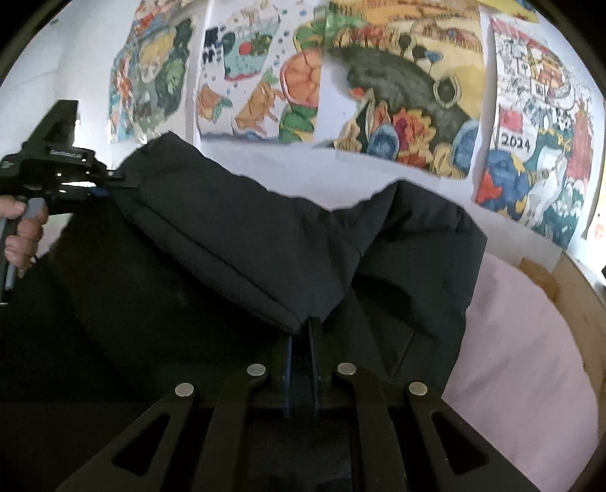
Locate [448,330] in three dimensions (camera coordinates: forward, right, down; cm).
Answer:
(15.9, 12.4, 5.8)

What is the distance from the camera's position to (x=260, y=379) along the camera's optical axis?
7.0 centimetres

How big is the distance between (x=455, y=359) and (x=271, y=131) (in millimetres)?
415

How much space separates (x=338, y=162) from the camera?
1.157 ft

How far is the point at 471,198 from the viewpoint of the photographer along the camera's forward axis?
28.6 centimetres

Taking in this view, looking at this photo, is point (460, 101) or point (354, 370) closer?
point (354, 370)

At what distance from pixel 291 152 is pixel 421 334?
344mm

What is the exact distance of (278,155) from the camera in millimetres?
381

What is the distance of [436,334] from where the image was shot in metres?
0.155

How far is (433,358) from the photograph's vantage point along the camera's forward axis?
14.4cm

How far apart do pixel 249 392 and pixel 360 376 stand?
0.038 meters

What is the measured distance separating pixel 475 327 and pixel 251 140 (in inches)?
17.23

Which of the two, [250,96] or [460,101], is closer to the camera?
[460,101]

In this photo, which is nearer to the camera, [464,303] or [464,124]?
[464,303]

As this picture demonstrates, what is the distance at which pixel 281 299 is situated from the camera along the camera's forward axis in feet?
0.382

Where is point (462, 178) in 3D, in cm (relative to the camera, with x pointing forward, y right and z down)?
(27.8, 25.2, -12.9)

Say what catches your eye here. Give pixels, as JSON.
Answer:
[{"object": "pink sheet", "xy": [530, 359]}, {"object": "large black padded garment", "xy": [235, 242]}]

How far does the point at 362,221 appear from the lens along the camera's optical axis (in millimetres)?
188
